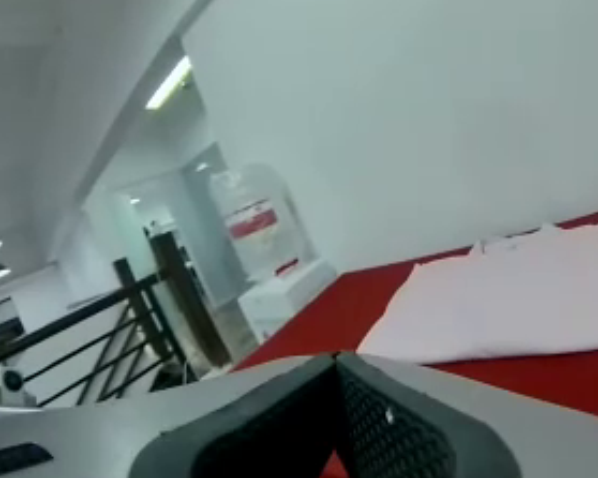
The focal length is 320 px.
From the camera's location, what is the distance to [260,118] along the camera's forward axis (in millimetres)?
1299

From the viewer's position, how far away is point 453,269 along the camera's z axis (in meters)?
0.81

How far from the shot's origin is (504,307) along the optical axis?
0.55 meters

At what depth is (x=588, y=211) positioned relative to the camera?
2.243 ft

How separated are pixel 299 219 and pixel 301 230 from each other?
0.06 meters

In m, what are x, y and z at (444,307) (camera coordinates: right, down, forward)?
(0.311, 0.154, 0.655)

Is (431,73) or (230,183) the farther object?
(230,183)

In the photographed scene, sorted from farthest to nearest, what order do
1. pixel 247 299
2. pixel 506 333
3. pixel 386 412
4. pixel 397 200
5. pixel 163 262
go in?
pixel 163 262 → pixel 247 299 → pixel 397 200 → pixel 506 333 → pixel 386 412

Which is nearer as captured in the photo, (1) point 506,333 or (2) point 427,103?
(1) point 506,333

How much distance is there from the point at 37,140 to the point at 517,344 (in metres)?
5.28

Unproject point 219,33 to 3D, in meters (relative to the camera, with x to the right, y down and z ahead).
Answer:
(-0.379, -0.916, 1.275)

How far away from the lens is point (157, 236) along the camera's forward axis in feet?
7.78

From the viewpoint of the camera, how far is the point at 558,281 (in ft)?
1.68

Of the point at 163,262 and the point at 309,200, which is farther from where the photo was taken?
the point at 163,262

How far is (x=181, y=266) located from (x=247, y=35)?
176.5 centimetres

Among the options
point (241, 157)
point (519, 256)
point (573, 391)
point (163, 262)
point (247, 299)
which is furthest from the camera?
point (163, 262)

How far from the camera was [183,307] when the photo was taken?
2.42 metres

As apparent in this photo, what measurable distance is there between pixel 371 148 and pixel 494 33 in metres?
0.52

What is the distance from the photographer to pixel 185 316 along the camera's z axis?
2434mm

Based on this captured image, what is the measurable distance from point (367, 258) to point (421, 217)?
28.1 centimetres

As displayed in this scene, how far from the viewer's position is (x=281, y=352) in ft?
2.84

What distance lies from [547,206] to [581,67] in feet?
1.29

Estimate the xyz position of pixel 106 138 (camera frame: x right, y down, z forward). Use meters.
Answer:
(-1.529, -0.750, 2.291)
